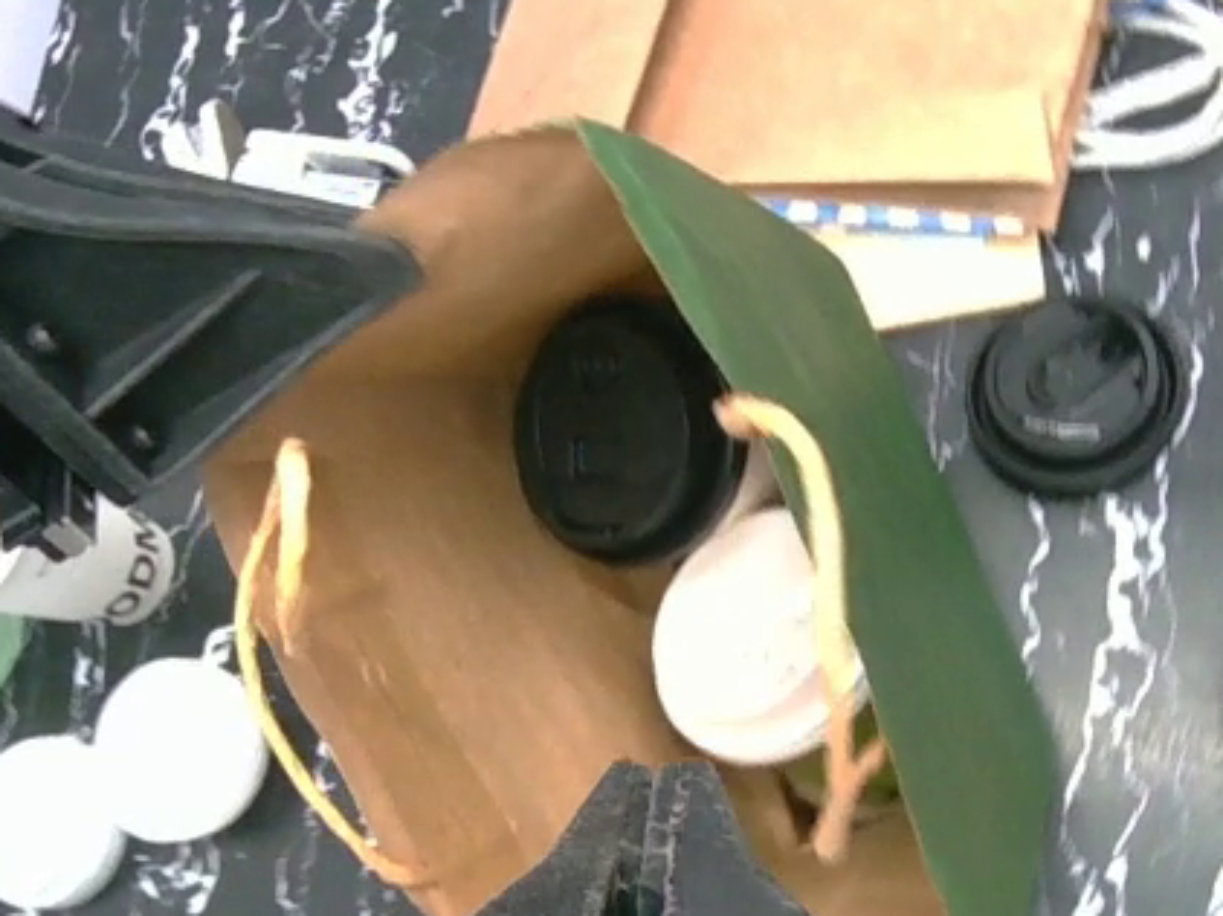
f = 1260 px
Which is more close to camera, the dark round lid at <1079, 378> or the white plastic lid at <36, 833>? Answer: The dark round lid.
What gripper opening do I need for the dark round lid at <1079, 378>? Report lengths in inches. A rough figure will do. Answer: 3 inches.
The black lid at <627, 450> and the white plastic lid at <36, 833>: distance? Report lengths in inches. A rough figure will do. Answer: 18 inches.
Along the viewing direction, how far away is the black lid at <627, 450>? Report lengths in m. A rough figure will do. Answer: 0.40 metres.
